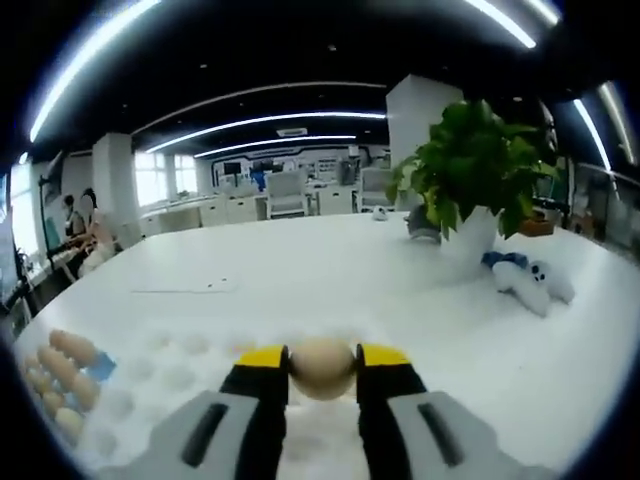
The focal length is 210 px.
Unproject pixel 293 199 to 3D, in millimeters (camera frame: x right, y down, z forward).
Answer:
(-335, -556, 2364)

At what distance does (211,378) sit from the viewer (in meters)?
0.138

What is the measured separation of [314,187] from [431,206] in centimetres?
254.6

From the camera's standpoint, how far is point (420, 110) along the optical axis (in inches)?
90.72

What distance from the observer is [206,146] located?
16.104 ft

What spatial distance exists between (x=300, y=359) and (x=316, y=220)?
744 mm

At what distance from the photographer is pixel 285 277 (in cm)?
38.2

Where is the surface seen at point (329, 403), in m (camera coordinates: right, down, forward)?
(0.005, 0.107, 0.115)

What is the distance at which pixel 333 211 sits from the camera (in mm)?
2472

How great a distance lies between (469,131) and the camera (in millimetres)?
250

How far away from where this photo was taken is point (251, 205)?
2.366 meters

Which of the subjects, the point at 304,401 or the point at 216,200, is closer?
the point at 304,401

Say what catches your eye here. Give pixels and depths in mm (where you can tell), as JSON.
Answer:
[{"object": "pale brown egg", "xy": [322, 367], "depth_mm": 92}, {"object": "blue egg tray", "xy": [99, 367]}, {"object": "potted green plant", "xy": [475, 160], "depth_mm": 246}, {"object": "white tray", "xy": [170, 375], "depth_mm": 129}, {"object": "white-and-blue soft toy", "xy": [524, 280]}]

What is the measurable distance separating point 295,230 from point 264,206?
1977 mm

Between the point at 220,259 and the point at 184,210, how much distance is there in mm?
3174

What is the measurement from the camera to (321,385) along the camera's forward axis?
0.296 ft

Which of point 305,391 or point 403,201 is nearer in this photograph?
point 305,391

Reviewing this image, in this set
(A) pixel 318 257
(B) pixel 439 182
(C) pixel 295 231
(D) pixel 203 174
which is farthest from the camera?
(D) pixel 203 174
